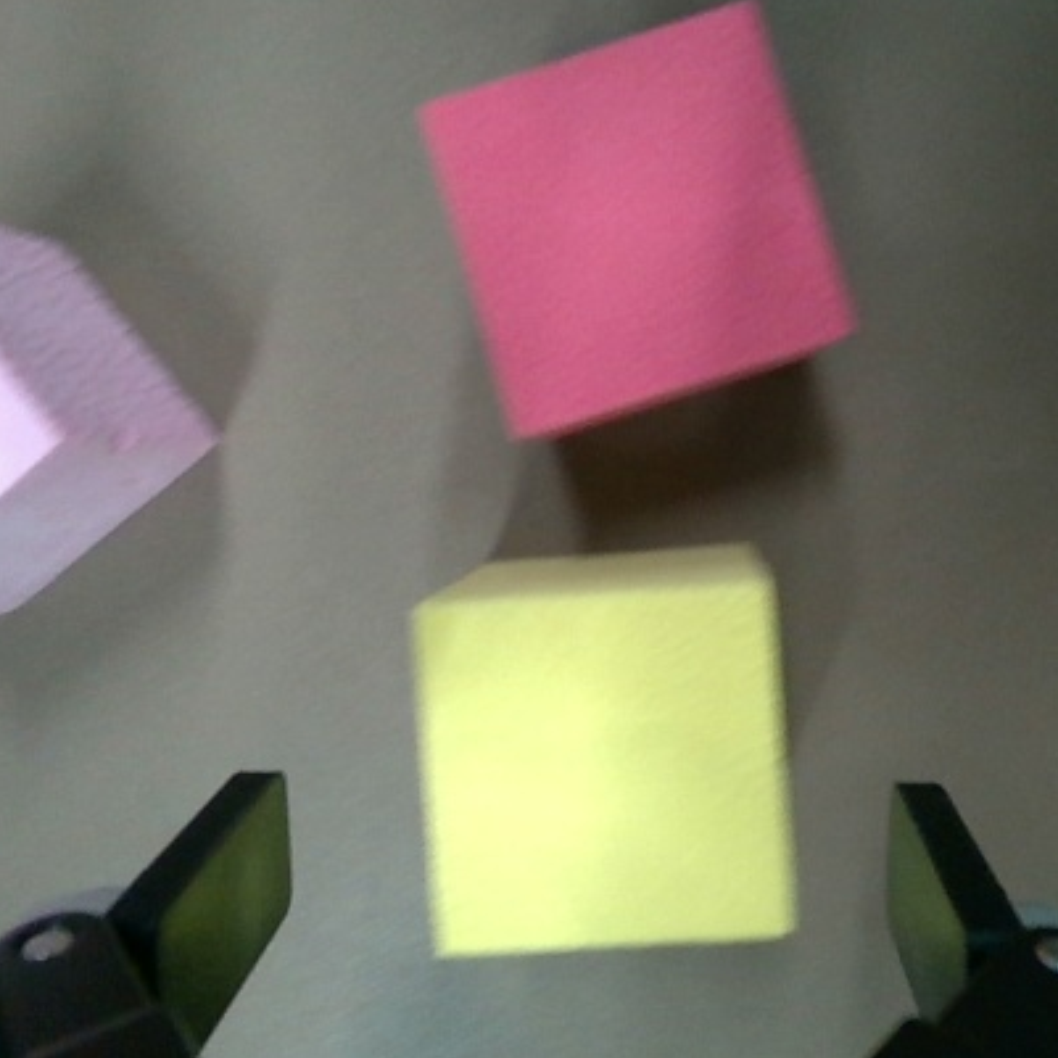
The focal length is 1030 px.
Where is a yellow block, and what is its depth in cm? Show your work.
Position in the image: (597, 692)
Edge pixels: (422, 762), (783, 740)
Size in pixels = √((783 - 422)² + (762 - 740)²) = 362 px
Actual size ≈ 6.0 cm
Distance = focal length · actual size / size in pixels = 1030 · 6.0 / 362 = 17.1 cm
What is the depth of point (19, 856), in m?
0.237
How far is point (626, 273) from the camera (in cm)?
17.3
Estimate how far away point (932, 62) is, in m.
0.231
